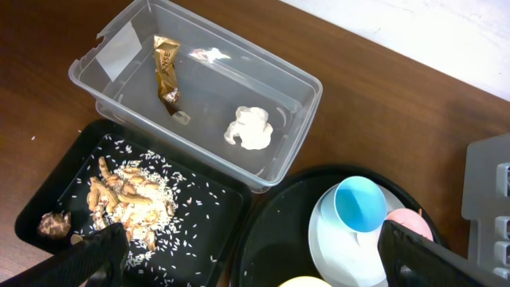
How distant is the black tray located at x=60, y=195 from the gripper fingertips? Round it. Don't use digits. forty centimetres
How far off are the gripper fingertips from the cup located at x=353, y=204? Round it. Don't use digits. thirty-three centimetres
